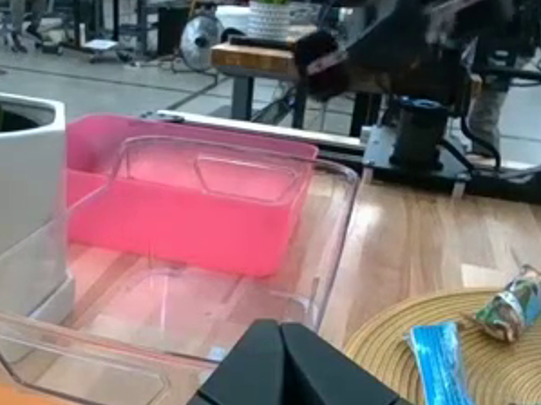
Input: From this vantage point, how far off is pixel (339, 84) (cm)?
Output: About 57.9 centimetres
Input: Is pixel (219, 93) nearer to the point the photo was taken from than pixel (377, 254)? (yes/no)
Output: No
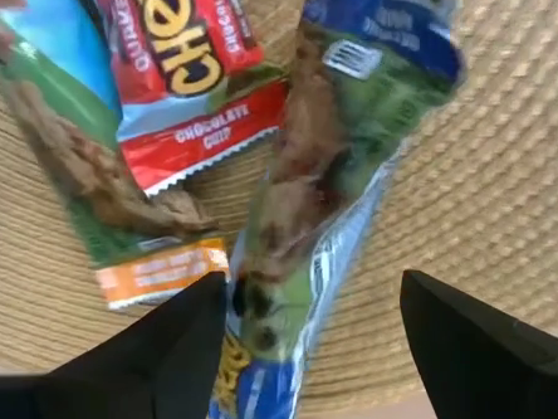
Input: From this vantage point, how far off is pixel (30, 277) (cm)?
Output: About 13.6 centimetres
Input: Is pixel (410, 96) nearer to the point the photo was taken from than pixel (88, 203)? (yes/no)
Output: Yes
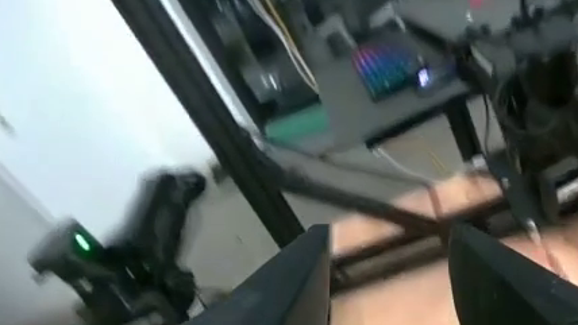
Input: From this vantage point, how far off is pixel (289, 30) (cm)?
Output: About 362.7 centimetres
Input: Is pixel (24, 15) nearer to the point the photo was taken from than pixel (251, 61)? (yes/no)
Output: Yes
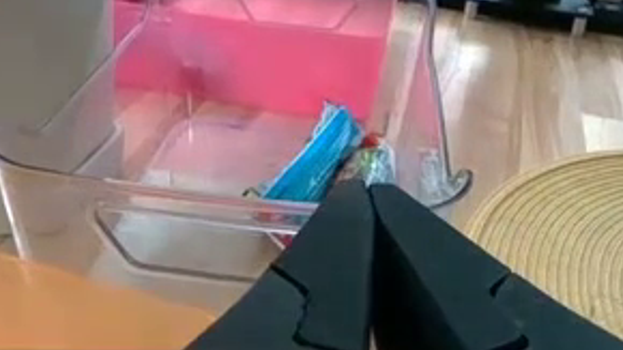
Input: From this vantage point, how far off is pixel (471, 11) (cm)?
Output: About 70.1 centimetres
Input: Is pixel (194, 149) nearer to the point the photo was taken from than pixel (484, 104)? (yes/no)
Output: Yes
